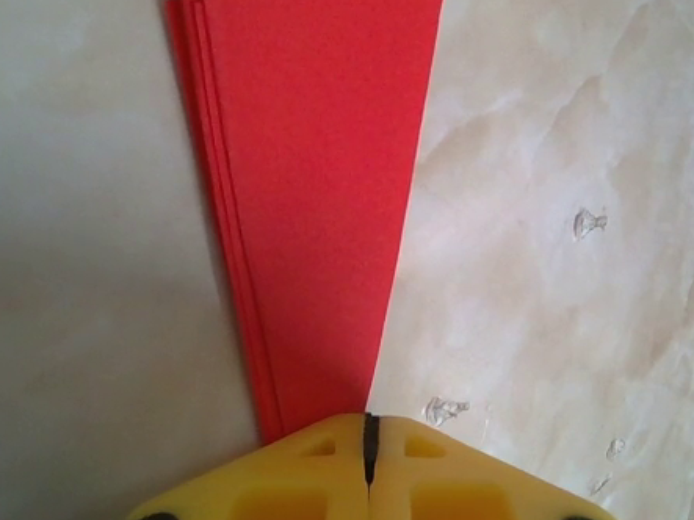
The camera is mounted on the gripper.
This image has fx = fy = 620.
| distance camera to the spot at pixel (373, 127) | 8.4 centimeters |
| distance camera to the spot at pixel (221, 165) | 7.1 centimeters |
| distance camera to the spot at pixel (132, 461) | 7.3 centimeters |
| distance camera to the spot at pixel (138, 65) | 6.4 centimeters |
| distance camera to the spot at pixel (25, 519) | 6.7 centimeters |
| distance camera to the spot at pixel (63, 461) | 6.8 centimeters |
